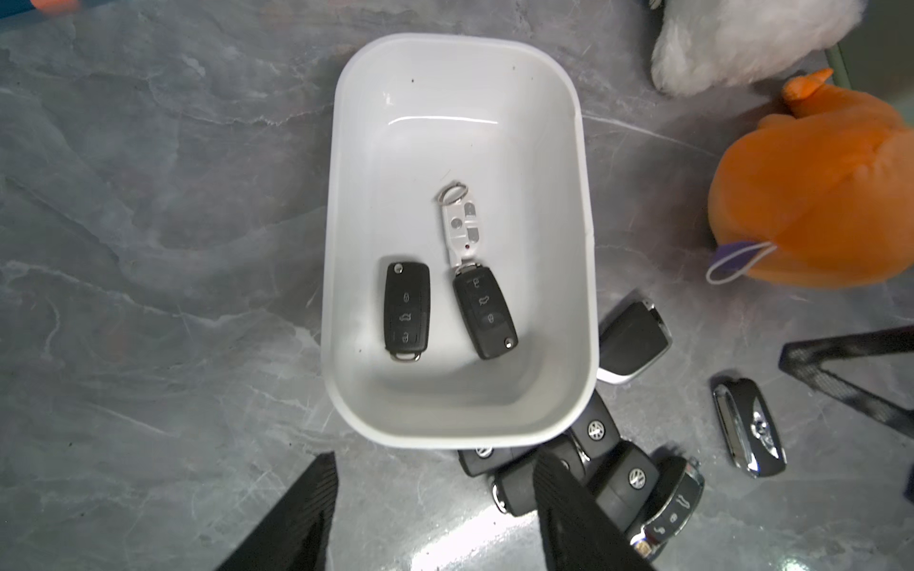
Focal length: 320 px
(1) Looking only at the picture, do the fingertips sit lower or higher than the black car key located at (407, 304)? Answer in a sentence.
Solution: The fingertips are lower in the picture.
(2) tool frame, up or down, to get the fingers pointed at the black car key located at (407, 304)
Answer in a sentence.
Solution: You'd move down.
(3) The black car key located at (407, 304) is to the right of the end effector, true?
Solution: No
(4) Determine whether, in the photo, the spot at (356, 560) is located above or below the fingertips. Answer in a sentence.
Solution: In the photo, the spot at (356, 560) is below the fingertips.
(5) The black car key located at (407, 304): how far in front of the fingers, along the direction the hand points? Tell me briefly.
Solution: 14.0 centimetres from the fingertips.
